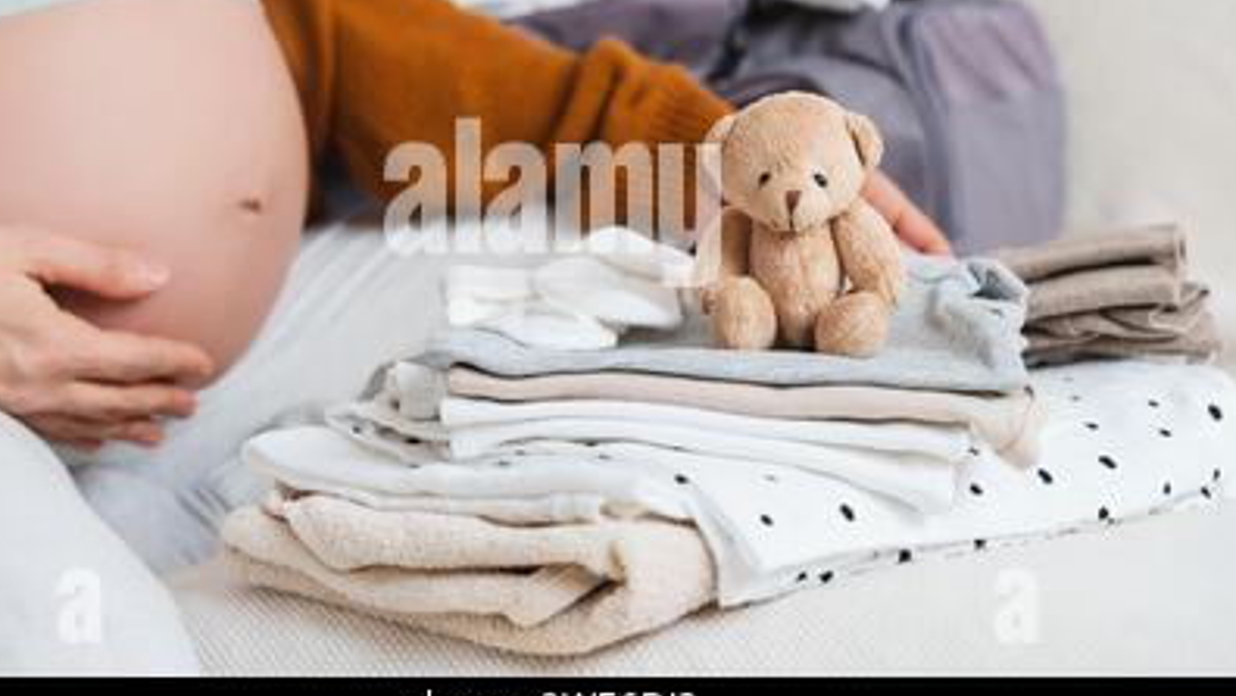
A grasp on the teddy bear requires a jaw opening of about 0.3 ft.
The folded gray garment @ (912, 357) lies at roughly 4.3 ft from the camera.
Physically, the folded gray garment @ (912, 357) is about 1.0 ft in length.
